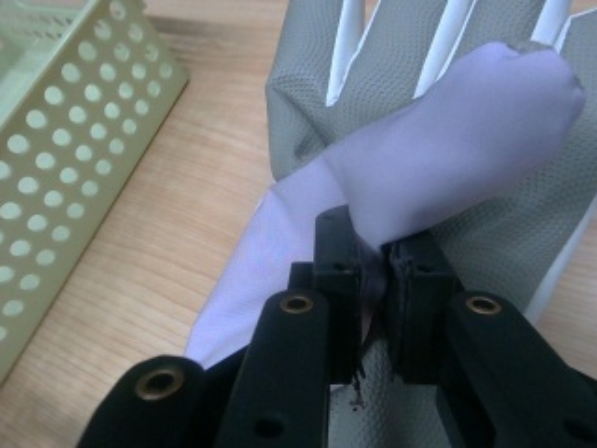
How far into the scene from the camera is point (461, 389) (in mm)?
63

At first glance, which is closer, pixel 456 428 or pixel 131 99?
pixel 456 428

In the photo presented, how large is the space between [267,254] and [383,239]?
33 millimetres

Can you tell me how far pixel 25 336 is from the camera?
0.238 meters

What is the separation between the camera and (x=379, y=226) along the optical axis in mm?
90

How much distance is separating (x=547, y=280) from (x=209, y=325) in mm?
86

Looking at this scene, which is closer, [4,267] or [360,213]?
[360,213]

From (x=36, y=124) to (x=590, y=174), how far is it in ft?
0.766

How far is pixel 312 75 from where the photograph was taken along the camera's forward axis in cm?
12.6

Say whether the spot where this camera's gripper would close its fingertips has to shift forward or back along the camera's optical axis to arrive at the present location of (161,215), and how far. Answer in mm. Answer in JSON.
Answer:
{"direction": "forward", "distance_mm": 139}

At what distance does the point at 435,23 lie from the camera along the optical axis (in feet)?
0.388

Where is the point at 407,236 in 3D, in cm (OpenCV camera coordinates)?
(2.4, 0.3, 8.9)

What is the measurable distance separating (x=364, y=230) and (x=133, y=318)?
0.582 feet

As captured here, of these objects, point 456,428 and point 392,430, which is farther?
point 392,430

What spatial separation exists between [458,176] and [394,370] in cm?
3.9

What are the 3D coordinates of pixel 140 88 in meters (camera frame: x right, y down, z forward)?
(-0.097, -0.084, 0.257)

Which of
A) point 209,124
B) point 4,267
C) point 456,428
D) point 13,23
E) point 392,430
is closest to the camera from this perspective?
point 456,428

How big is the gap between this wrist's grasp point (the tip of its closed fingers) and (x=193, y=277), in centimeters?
13.7

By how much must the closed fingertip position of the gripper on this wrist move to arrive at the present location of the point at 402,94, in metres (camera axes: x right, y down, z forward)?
(0.014, -0.045, 0.006)

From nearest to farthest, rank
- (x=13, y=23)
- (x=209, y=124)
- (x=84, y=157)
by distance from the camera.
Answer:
(x=84, y=157)
(x=209, y=124)
(x=13, y=23)

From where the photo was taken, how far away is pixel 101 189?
253mm

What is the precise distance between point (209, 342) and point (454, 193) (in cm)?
7.0

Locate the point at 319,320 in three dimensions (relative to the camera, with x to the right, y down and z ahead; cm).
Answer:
(0.4, 1.6, 6.6)

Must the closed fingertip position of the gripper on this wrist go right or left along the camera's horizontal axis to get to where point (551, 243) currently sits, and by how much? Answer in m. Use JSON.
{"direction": "right", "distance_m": 0.044}

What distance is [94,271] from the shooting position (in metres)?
0.249

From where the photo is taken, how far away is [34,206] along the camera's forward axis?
0.723ft

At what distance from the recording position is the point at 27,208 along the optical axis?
217 mm
